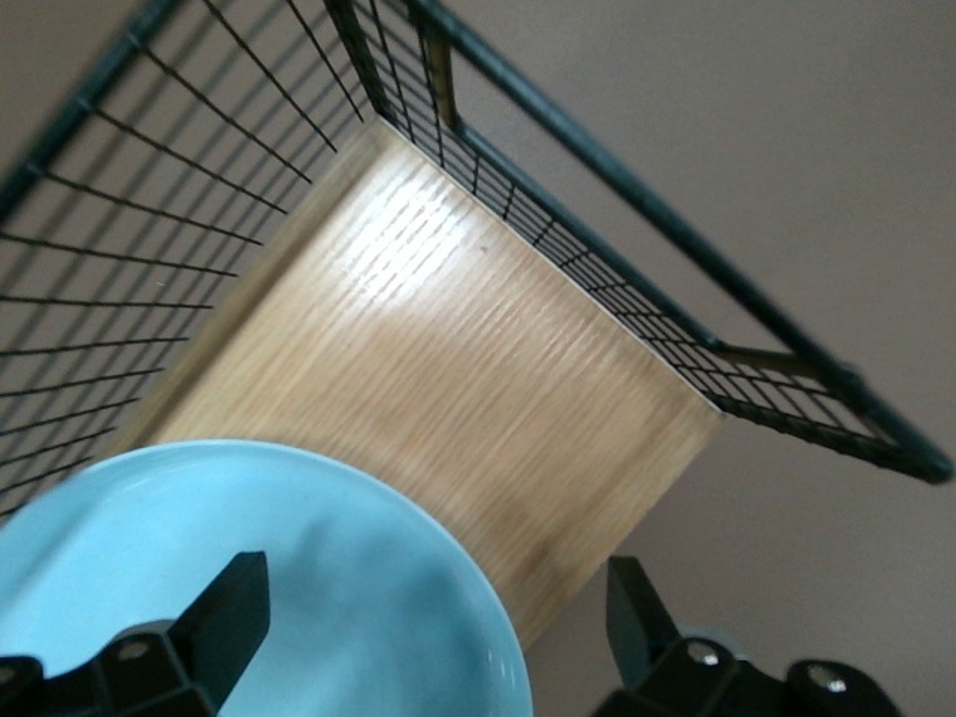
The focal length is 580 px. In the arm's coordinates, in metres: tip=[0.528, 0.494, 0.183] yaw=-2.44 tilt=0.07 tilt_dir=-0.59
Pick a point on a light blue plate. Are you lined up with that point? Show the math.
Light blue plate: at (390, 623)
Where the gripper would land: (447, 551)
Error right in the image ≈ -0.019 m
Error up in the image ≈ -0.026 m
Image right, in the arm's axes = (cos(yaw), sin(yaw)) = (cos(-2.44), sin(-2.44)) = (-0.764, -0.645)
Image up, in the arm's axes = (-sin(yaw), cos(yaw)) = (0.645, -0.764)
Move = error right × image right + error up × image up = -0.019 × (-0.764, -0.645) + (-0.026) × (0.645, -0.764) = (-0.002, 0.032) m
Target = tip + move = (0.528, 0.494) + (-0.002, 0.032) = (0.526, 0.526) m
Distance to move = √((-0.002)² + 0.032²) = 0.032 m
Lined up (within 0.02 m)? 0.032 ≥ 0.02, so no
